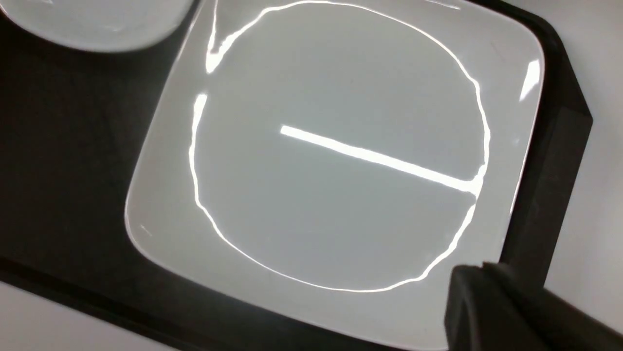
What depth does the camera see the plate at (341, 194) at? Answer: Roughly 0.309 metres
So how far is the plate at (341, 194) from point (459, 27)? Answer: Roughly 0.156 metres
What's the as-the-crow-flies distance from point (457, 241) to point (427, 162)? Answer: Roughly 0.060 metres
